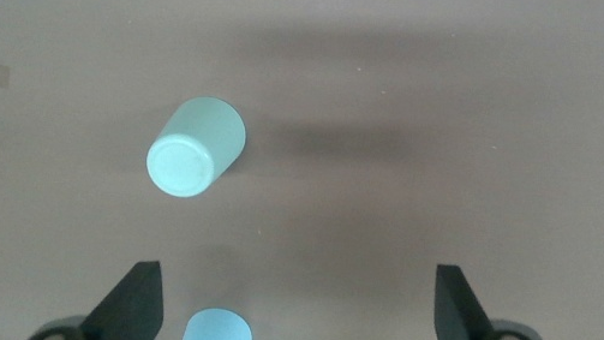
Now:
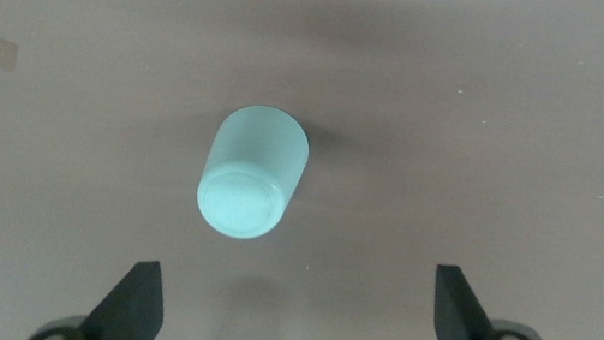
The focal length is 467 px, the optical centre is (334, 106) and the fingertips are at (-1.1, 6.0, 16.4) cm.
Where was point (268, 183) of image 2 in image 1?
[199, 150]
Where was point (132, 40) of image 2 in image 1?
[96, 54]
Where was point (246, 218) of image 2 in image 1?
[185, 178]
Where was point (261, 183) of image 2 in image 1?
[193, 150]
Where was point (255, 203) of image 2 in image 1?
[190, 166]
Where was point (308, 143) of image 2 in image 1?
[243, 124]
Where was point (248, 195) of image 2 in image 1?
[183, 160]
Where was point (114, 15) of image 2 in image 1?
[80, 36]
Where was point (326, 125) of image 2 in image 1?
[257, 109]
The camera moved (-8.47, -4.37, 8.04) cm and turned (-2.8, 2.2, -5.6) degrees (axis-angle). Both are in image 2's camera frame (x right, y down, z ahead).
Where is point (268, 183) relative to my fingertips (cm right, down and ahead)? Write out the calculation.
Same point in image 1: (199, 150)
Lens distortion: small
With the camera's turn undone = (199, 150) rotated by (2.8, -2.2, 5.6) degrees = (177, 113)
Shift in x = 177 - 268 = -91 px
Pixels from centre = 177 - 334 = -157 px
Depth = (focal length * move right - pixels from centre * move ahead) / shift = (467 * (-8.47) - (-157) * 8.04) / (-91) = (-3955.49 - (-1262.28)) / (-91) = -2693.21 / (-91) = 29.6 cm
Right of the camera = (x - centre x) * depth / focal length = (268 - 334) * 29.6 / 467 = -4.2 cm
Down from the camera = (y - centre y) * depth / focal length = (183 - 106) * 29.6 / 467 = 4.9 cm
From the fingertips = (right, down, depth) - fingertips = (-4.2, 4.9, 29.6) - (-1.1, 6.0, 16.4) = (-3.1, -1.1, 13.2) cm
If I closed now, would that point be between the fingertips? no
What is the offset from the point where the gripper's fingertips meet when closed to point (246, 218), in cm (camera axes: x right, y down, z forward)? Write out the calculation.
Same point in image 1: (185, 178)
Lens distortion: small
With the camera's turn undone = (185, 178) rotated by (2.8, -2.2, 5.6) degrees = (161, 140)
Shift in x = 161 - 246 = -85 px
Pixels from centre = 161 - 334 = -173 px
Depth = (focal length * move right - pixels from centre * move ahead) / shift = (467 * (-8.47) - (-173) * 8.04) / (-85) = (-3955.49 - (-1390.92)) / (-85) = -2564.57 / (-85) = 30.2 cm
Right of the camera = (x - centre x) * depth / focal length = (246 - 334) * 30.2 / 467 = -5.7 cm
Down from the camera = (y - centre y) * depth / focal length = (218 - 106) * 30.2 / 467 = 7.2 cm
From the fingertips = (right, down, depth) - fingertips = (-5.7, 7.2, 30.2) - (-1.1, 6.0, 16.4) = (-4.6, 1.2, 13.8) cm
If I closed now, would that point be between the fingertips? no
